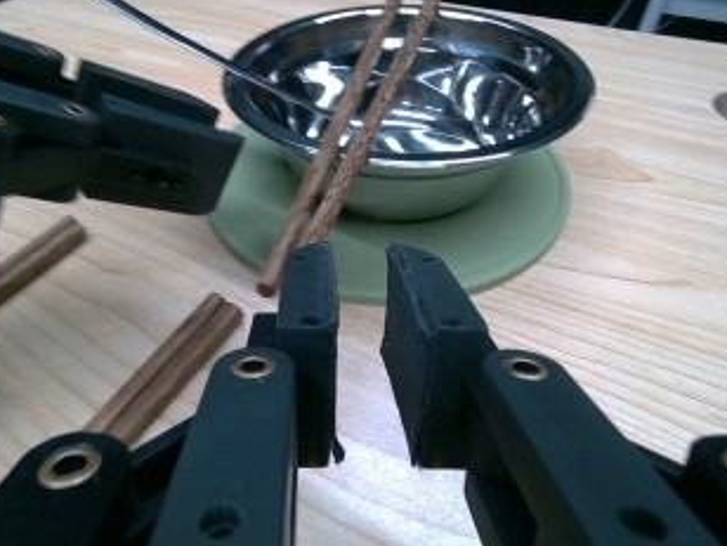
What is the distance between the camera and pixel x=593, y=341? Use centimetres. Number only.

17.3

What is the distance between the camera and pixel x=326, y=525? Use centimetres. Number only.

12.9

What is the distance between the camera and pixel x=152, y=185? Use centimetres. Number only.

12.3

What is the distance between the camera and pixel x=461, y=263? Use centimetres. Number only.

19.1

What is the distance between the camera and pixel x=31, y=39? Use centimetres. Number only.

35.5

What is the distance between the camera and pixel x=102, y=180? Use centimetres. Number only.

11.5

